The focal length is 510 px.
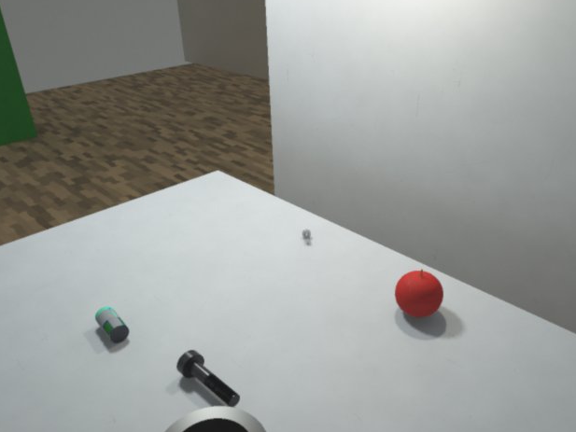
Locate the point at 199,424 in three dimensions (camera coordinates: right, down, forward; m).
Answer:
(-0.084, 0.198, 0.478)

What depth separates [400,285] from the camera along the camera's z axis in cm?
66.2

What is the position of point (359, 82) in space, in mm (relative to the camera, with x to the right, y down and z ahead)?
(138, -255, 978)

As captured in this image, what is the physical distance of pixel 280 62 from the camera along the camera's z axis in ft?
3.683

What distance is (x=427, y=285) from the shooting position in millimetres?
644

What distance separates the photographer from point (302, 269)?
2.570ft

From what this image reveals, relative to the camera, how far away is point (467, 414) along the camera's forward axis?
52.7 cm

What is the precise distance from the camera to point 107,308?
672mm

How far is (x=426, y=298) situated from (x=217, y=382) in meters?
0.279

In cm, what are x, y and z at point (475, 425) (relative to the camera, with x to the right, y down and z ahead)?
(19.7, 22.0, 51.4)

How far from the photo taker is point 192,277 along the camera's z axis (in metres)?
0.773

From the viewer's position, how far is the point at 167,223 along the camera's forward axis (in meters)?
0.927

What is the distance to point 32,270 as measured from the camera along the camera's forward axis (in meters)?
0.805
